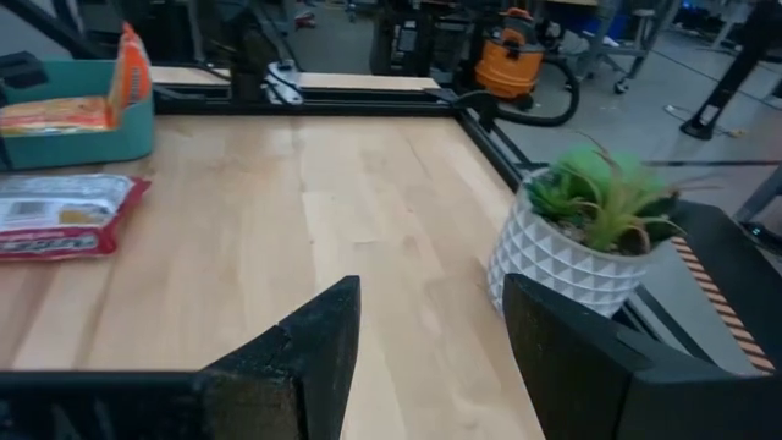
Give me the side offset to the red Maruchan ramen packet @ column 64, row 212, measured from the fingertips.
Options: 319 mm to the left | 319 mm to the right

319 mm to the left

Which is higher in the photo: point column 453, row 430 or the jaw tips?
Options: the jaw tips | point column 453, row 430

the jaw tips

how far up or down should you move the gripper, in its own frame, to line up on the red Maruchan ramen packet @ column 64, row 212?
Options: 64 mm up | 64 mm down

64 mm down

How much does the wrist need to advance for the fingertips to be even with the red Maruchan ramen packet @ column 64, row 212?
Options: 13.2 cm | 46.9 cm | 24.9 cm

24.9 cm

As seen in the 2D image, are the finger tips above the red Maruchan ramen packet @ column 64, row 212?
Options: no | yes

no

